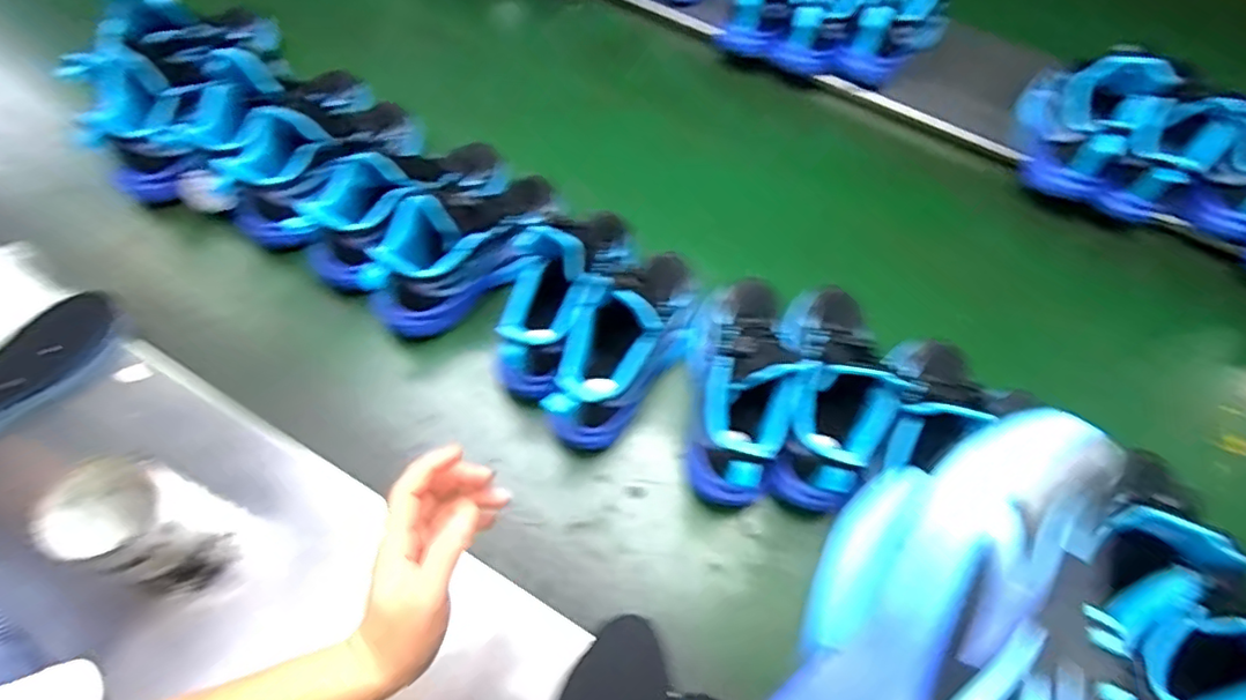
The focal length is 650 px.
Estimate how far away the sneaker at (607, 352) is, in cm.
64.0
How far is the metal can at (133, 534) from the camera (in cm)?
53.0
